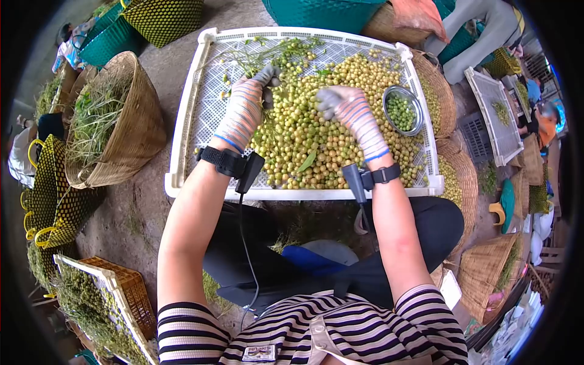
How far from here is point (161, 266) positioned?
0.186 metres

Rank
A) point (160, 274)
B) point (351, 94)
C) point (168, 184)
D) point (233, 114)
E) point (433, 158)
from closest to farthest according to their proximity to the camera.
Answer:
point (160, 274) < point (233, 114) < point (351, 94) < point (168, 184) < point (433, 158)

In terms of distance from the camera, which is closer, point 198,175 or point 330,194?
point 198,175

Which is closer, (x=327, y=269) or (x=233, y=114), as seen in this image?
(x=233, y=114)

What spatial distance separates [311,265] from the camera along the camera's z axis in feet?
1.788

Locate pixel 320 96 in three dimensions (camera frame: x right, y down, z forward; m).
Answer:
(0.059, -0.152, 0.319)

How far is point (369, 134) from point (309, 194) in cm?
21.0

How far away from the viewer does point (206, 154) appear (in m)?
0.252

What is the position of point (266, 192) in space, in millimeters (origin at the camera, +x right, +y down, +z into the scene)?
(-52, 32, 440)

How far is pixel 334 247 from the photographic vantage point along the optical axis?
0.567 meters

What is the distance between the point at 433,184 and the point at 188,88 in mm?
846

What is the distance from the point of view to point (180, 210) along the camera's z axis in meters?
0.219

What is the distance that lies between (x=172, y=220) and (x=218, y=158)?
4.24 inches

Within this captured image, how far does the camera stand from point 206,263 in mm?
305

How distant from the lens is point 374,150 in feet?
0.947

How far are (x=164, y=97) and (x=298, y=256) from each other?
104.6 cm

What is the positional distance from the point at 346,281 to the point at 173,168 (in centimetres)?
51.3

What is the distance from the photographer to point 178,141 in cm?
44.4

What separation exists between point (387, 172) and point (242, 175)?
24.1 cm

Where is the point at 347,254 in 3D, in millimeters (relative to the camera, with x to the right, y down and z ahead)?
(191, 245, 557)

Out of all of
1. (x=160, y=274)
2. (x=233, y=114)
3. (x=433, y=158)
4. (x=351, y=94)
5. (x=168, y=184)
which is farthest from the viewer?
(x=433, y=158)

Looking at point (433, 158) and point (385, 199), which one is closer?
point (385, 199)

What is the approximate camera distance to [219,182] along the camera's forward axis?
25.4 centimetres
